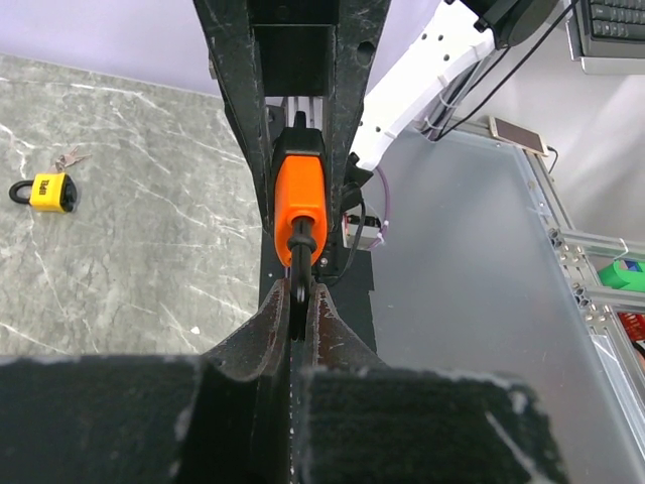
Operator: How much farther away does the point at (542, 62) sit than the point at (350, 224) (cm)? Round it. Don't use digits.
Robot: Twenty-four centimetres.
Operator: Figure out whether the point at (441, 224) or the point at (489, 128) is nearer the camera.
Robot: The point at (441, 224).
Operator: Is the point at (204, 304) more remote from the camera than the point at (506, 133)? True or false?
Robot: False.
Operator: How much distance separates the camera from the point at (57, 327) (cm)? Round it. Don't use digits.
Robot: Forty-two centimetres.
